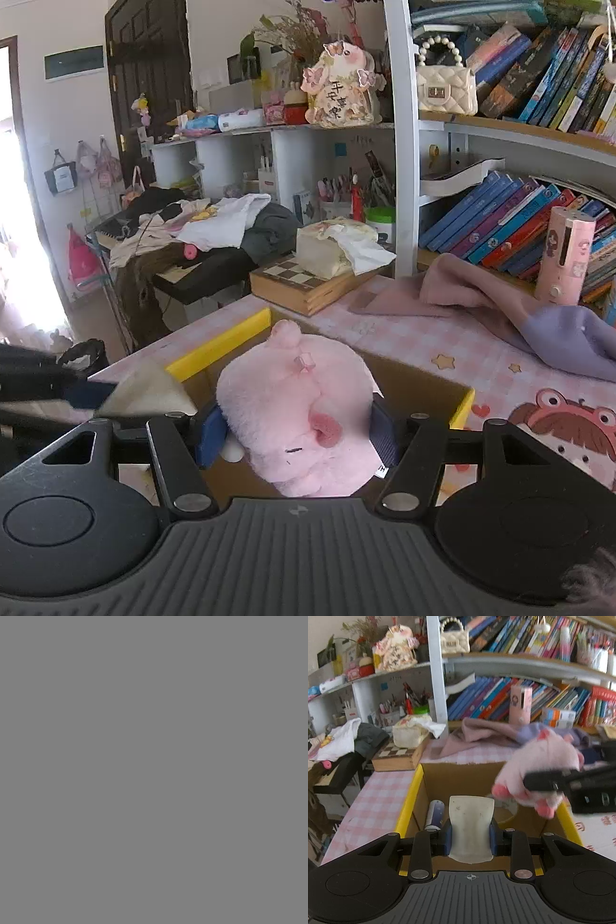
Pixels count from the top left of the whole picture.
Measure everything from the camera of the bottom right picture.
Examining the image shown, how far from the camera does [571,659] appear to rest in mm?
525

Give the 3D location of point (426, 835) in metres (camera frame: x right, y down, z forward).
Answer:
(-0.020, 0.035, 0.091)

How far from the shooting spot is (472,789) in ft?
1.182

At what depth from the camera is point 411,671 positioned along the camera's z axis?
794mm

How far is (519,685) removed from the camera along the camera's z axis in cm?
59.8

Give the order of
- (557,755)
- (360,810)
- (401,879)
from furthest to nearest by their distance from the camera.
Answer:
(360,810)
(557,755)
(401,879)

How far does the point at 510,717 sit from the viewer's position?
648 millimetres

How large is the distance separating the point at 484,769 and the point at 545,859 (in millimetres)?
264

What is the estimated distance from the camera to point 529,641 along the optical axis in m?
0.514

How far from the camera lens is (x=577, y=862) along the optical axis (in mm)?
55

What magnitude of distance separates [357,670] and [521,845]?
2.841ft

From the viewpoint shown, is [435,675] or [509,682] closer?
[435,675]

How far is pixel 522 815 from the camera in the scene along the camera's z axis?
0.343m

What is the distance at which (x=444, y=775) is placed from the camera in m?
0.343

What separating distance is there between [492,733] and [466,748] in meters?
0.101

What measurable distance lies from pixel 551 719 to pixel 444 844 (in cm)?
68.8

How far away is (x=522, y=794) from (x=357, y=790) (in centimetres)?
112.0

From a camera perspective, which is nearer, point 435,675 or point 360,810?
point 360,810

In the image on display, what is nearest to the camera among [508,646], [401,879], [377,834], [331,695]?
[401,879]

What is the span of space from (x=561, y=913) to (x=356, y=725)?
772 mm

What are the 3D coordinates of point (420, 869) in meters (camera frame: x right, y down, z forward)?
(-0.017, 0.039, 0.061)

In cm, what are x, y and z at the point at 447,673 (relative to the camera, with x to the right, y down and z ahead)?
(-8.0, -47.7, 78.3)

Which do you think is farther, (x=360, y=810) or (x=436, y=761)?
(x=436, y=761)
